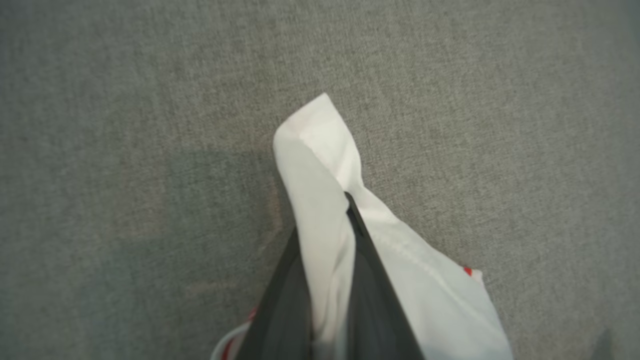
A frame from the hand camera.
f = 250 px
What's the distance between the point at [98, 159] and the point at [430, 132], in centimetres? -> 12.6 cm
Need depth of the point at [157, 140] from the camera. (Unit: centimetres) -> 8.6 cm
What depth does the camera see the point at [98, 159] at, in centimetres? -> 8.4 cm
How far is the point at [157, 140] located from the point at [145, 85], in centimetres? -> 2.0 cm
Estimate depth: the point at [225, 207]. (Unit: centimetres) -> 8.8 cm
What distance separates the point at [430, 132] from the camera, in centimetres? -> 10.4 cm
